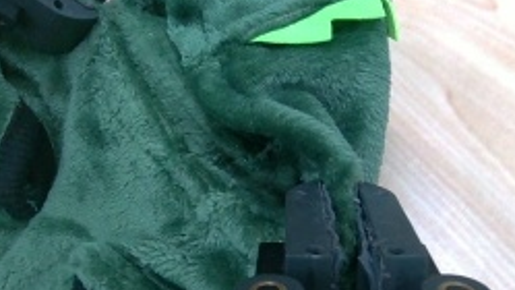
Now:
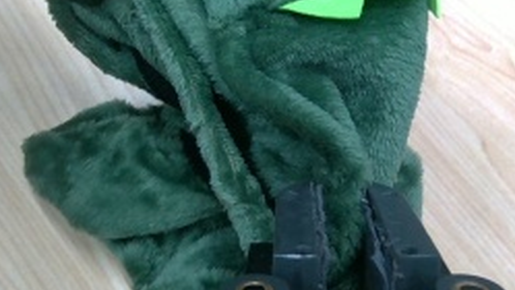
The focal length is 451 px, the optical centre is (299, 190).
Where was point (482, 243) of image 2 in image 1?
[449, 216]
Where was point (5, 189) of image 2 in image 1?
out of view
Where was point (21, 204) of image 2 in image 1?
out of view
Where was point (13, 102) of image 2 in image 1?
out of view
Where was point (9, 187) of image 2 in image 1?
out of view
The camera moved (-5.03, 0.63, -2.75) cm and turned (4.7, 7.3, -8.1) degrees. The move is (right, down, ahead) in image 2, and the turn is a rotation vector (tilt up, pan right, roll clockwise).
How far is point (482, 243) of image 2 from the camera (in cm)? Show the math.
Match in image 1: (449, 216)
Lens distortion: small
Without the rotation = (449, 216) rotated by (-4.7, -7.3, 8.1) degrees = (381, 268)
Parallax in x = 381 - 482 = -101 px
Pixels from centre = 381 - 299 = 82 px
Depth = (focal length · move right - pixels from centre · move ahead) / parallax = (451 · (-5.03) - 82 · (-2.75)) / (-101) = (-2268.53 - (-225.5)) / (-101) = -2043.03 / (-101) = 20.2 cm
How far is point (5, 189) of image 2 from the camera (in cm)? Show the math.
Match in image 1: out of view, so can't triangulate
Depth ≈ 19.7 cm
